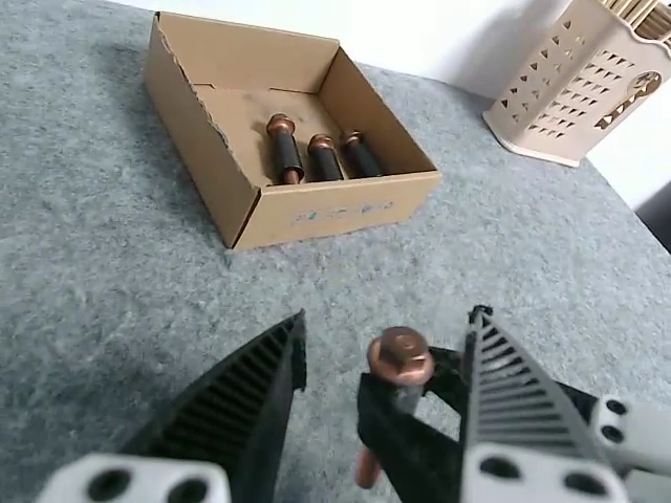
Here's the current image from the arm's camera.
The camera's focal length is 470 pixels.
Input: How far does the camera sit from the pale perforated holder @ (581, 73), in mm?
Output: The depth is 503 mm.
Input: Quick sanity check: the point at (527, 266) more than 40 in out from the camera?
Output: nope
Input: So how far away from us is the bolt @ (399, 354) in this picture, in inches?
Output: It's about 5.6 in away.
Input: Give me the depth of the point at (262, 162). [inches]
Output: Maybe 13.1 in.
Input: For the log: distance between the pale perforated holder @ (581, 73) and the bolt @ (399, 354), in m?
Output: 0.486 m or so.
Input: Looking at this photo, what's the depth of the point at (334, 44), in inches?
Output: Looks like 15.6 in.
